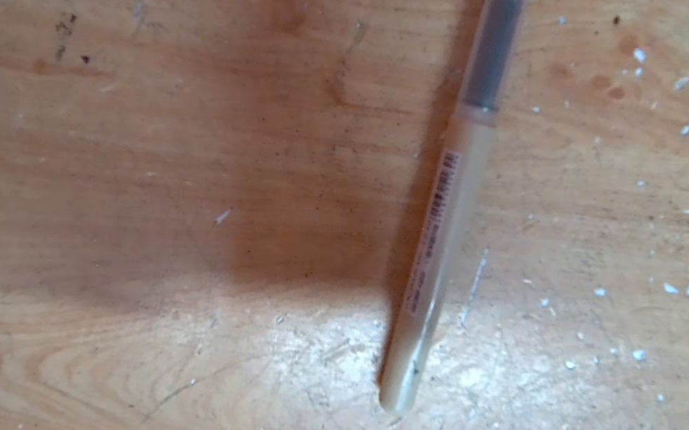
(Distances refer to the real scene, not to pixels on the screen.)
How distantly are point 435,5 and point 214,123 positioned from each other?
6.5 centimetres

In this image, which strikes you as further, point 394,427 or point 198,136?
point 394,427

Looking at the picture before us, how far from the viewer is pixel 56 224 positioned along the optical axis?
13.0cm

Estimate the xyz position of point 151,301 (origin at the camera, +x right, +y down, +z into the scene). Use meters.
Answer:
(-0.056, 0.023, 0.136)

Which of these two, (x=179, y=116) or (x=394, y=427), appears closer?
(x=179, y=116)

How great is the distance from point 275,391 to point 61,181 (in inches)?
3.29

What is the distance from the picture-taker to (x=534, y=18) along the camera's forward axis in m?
0.12

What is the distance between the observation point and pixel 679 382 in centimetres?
14.9

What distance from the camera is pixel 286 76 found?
0.407ft

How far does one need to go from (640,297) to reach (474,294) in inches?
1.94

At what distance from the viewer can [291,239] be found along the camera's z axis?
13.4 cm

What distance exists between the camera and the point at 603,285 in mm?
141

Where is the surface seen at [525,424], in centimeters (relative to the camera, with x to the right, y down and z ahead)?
(5.6, 6.1, 15.0)

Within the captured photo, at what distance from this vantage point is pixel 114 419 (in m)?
0.14

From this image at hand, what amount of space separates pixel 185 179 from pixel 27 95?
0.05 meters

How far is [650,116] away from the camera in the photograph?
0.13 m

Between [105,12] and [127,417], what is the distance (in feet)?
0.36

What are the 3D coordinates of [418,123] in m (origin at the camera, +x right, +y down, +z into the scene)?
(0.020, -0.024, 0.129)

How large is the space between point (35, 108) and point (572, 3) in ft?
0.47

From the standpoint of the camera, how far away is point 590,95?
0.13 metres
